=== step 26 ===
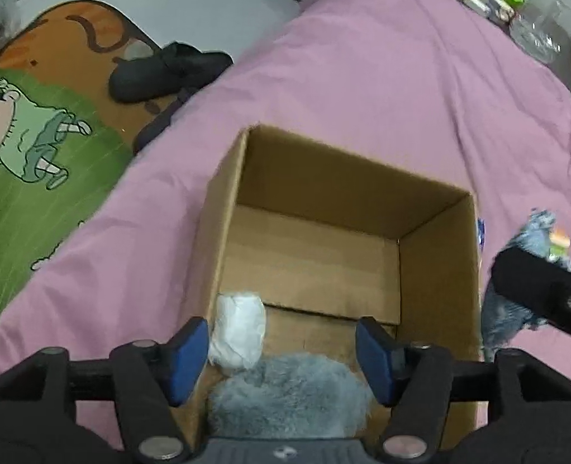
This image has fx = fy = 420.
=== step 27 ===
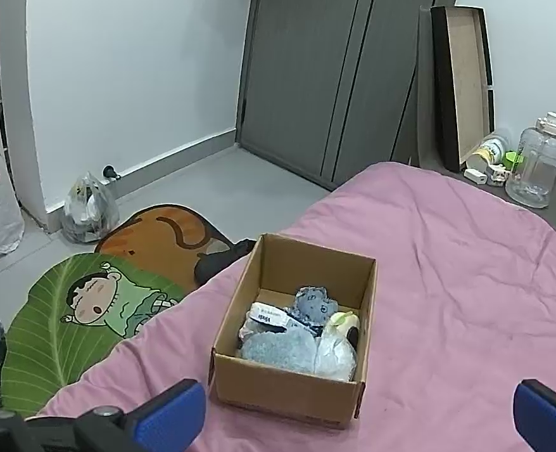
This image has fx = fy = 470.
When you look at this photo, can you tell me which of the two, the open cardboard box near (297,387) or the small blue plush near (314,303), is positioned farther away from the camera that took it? The small blue plush.
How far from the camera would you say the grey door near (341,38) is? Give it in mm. Roughly 1554mm.
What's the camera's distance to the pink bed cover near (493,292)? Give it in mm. Roughly 686mm.
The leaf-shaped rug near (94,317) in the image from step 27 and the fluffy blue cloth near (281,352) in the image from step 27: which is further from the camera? The leaf-shaped rug.
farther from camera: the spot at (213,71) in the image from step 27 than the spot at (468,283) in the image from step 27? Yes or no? Yes.
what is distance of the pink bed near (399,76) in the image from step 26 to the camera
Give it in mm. Roughly 425mm.
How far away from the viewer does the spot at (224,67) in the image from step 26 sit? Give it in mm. Roughly 912mm.
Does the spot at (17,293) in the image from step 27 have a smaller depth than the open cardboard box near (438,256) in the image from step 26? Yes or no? No.
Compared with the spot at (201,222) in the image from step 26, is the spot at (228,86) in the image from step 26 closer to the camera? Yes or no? No.
